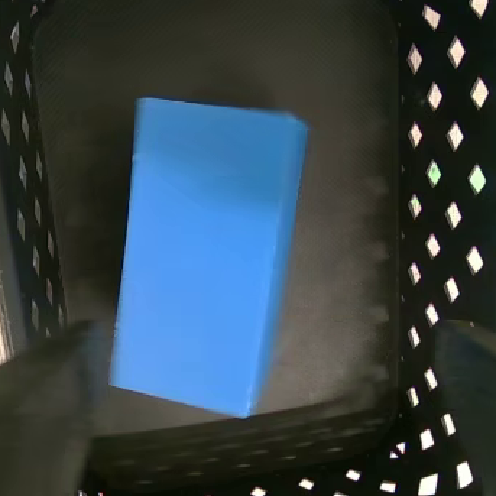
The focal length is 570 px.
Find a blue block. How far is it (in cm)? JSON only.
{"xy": [214, 181], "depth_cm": 14.8}
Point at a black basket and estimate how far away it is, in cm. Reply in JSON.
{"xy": [353, 492], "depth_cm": 20.6}
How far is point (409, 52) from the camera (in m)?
0.19
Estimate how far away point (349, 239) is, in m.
0.20
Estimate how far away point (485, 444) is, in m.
0.09
